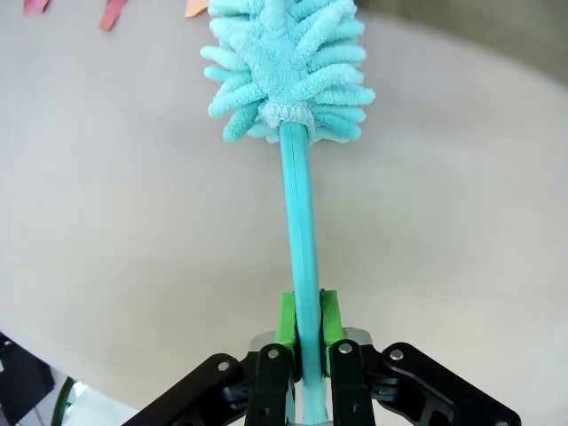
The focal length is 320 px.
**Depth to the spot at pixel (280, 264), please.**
23.4 cm

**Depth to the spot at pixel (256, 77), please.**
10.7 cm

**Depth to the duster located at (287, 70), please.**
10.7 cm

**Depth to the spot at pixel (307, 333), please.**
11.7 cm

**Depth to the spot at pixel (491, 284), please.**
21.9 cm

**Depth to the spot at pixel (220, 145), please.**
22.4 cm

